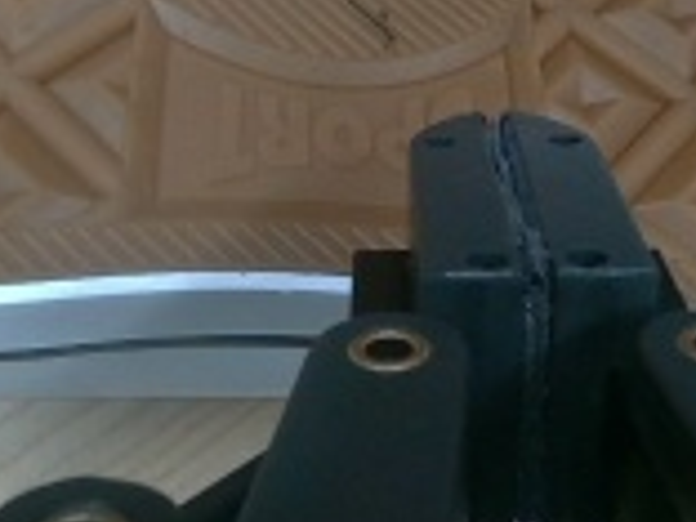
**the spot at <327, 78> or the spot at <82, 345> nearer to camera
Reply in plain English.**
Of the spot at <327, 78> and the spot at <82, 345>, the one in front from the camera's view is the spot at <82, 345>.

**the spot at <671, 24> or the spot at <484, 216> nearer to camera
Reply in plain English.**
Of the spot at <671, 24> and the spot at <484, 216>, the one in front from the camera's view is the spot at <484, 216>.

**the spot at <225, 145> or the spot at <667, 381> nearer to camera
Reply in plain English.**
Of the spot at <225, 145> and the spot at <667, 381>, the one in front from the camera's view is the spot at <667, 381>.

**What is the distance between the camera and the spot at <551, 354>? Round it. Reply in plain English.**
From where the picture was taken, the spot at <551, 354> is about 3 in away.

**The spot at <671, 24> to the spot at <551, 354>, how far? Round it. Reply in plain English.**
The Euclidean distance from the spot at <671, 24> to the spot at <551, 354> measures 4 in.

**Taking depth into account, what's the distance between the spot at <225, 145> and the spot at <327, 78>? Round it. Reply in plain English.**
Taking depth into account, the spot at <225, 145> and the spot at <327, 78> are 1 in apart.

